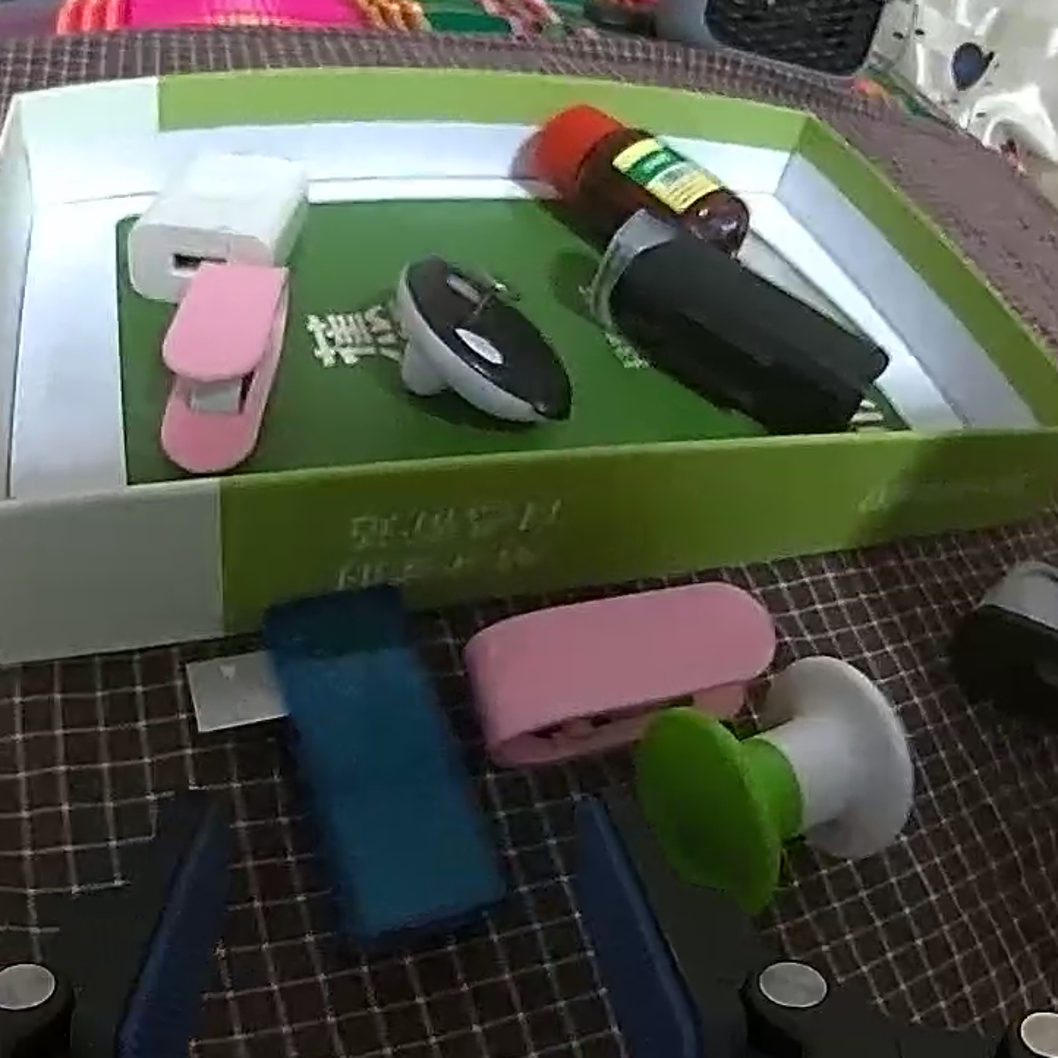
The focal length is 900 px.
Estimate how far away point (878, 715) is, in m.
0.117
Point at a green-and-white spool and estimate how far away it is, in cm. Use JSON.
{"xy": [783, 771], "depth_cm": 11.7}
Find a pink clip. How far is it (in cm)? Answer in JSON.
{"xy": [622, 666], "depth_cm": 13.0}
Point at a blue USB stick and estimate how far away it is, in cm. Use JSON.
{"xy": [387, 771], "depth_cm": 12.2}
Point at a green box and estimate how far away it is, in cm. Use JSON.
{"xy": [548, 534], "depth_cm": 14.0}
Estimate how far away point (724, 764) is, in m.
0.112
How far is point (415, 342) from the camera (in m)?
0.161
